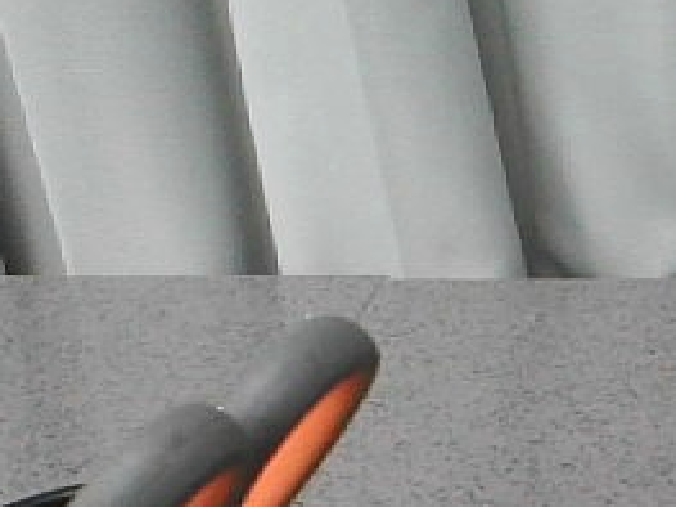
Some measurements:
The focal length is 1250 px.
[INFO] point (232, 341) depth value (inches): 22.8
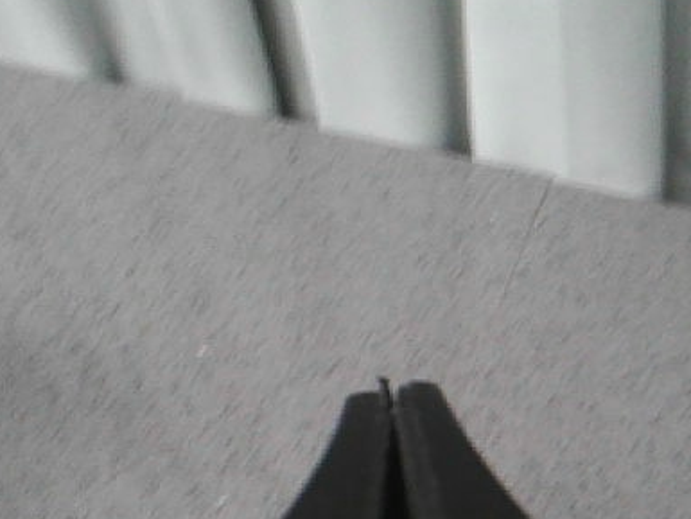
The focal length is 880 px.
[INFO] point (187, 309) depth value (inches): 21.3
